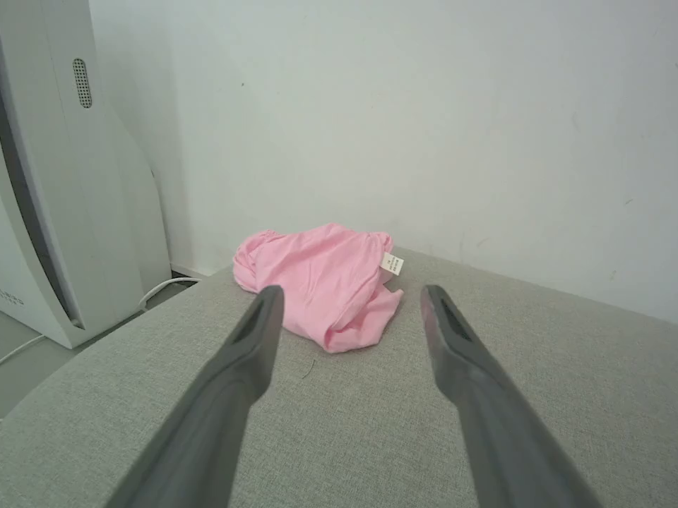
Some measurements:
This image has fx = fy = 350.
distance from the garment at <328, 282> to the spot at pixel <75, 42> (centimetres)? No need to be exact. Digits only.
70

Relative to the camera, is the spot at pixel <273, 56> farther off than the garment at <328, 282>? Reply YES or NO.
YES

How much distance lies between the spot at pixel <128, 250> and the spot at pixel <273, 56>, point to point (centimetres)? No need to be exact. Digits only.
57

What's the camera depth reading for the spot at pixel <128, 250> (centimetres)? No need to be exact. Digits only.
88

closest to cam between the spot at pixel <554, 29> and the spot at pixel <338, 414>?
spot at pixel <338, 414>

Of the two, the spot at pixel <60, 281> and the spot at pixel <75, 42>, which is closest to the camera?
spot at pixel <75, 42>

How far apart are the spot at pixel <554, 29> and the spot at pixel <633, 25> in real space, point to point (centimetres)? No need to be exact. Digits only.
11

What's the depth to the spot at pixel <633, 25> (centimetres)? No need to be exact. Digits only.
46

